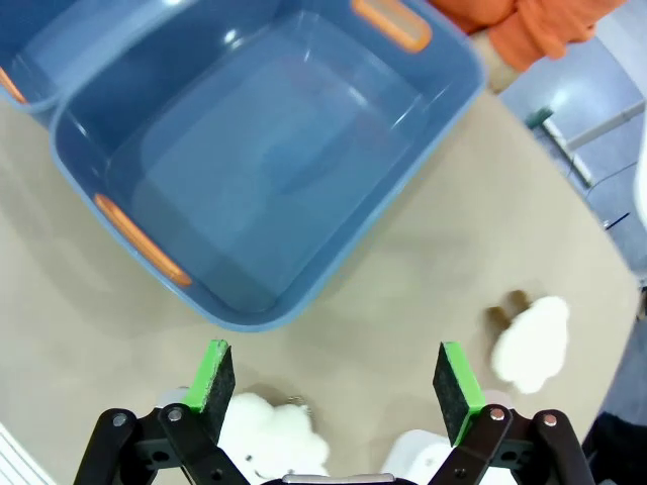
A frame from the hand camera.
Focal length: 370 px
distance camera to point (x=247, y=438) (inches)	9
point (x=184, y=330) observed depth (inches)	11
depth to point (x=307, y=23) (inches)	12
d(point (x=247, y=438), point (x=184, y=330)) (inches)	4
